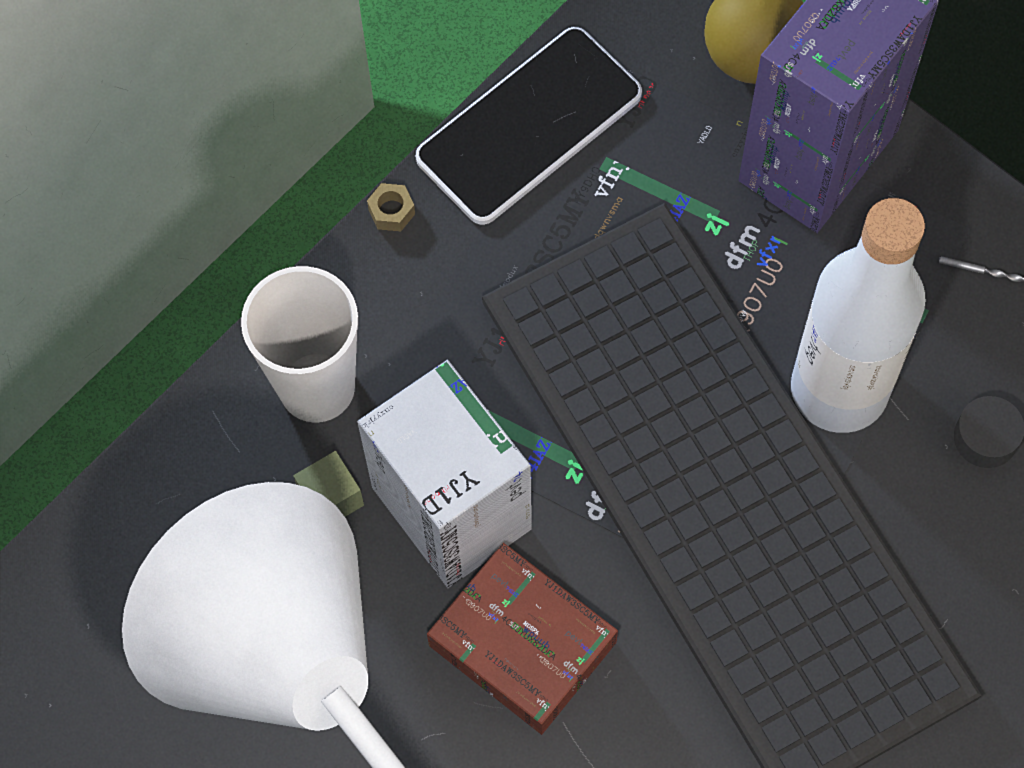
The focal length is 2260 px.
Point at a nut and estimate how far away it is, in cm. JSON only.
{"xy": [391, 195], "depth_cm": 142.0}
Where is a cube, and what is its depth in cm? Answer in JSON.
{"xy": [332, 483], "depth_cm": 132.9}
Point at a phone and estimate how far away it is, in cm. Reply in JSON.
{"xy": [528, 125], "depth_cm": 143.5}
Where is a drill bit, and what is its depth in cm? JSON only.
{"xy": [978, 269], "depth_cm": 139.9}
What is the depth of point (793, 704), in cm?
129.2
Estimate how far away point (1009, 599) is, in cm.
132.8
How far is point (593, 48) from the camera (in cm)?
145.4
